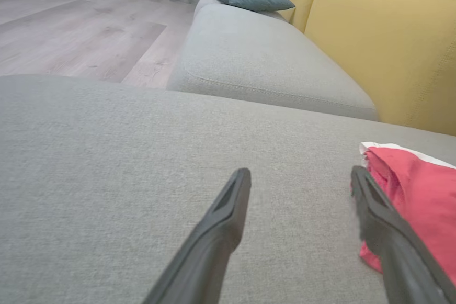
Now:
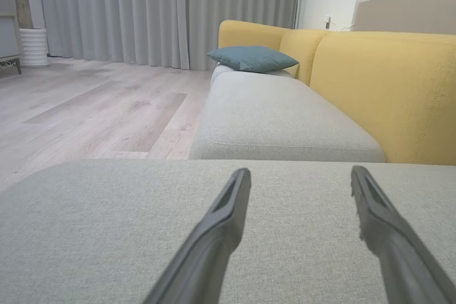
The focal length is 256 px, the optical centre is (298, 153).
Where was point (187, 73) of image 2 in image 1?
[167, 3]
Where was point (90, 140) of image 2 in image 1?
[51, 63]
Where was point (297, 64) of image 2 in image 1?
[293, 8]
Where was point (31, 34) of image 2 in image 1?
out of view
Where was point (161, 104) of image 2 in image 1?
[136, 33]
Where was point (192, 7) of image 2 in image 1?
out of view
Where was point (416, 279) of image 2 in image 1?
on the gripper
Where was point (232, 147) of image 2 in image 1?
[217, 84]
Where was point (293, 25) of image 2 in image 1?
out of view
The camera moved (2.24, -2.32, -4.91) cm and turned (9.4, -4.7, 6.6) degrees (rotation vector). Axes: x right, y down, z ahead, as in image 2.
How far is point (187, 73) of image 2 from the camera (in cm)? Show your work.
In image 1: (167, 3)
Lens distortion: small
With the camera's turn undone = (167, 3) rotated by (-9.4, 4.7, -6.6) degrees = (188, 72)
Shift in x = 188 − 187 = 1 px, too small to triangulate
Estimated depth ≈ 318.7 cm
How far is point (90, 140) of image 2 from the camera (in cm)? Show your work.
In image 1: (51, 63)
Lens distortion: too large to triangulate
Estimated depth ≈ 124.4 cm
